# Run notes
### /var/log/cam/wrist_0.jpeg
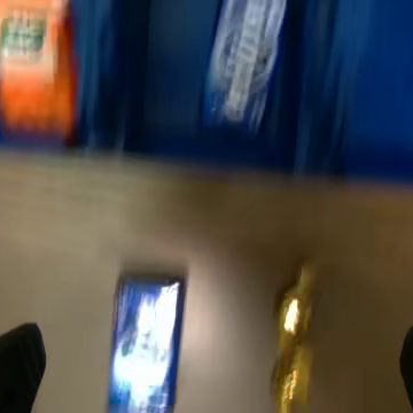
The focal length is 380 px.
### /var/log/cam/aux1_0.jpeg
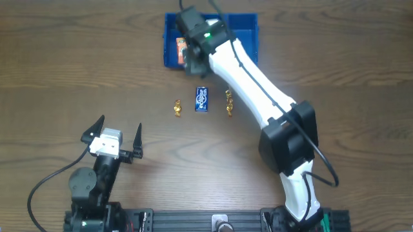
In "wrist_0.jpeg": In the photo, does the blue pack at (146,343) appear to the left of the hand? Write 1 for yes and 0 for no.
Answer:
1
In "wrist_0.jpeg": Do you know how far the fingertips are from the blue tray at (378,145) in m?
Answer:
0.177 m
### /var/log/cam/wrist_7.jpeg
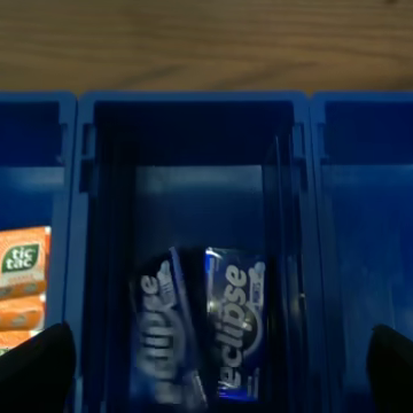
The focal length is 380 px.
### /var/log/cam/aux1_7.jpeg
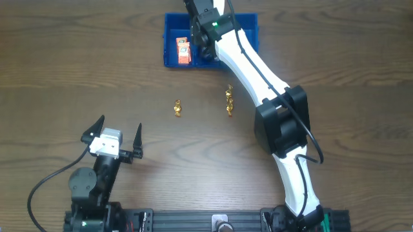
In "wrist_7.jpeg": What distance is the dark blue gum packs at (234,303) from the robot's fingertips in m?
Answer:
0.099 m
